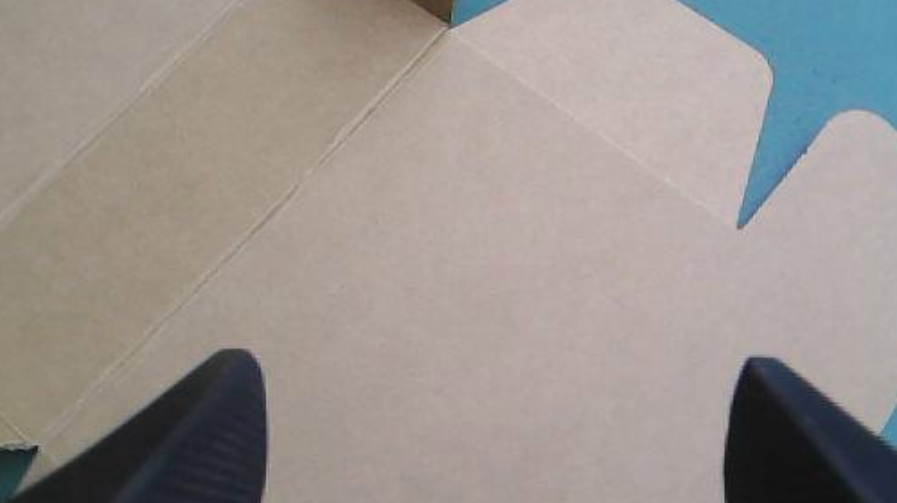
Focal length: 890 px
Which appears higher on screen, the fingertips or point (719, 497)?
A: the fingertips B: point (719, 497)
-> A
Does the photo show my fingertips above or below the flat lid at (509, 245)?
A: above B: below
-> B
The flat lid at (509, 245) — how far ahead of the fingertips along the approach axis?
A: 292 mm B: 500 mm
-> A
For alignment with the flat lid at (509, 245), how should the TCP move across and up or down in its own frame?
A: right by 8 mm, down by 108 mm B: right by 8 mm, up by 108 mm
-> A
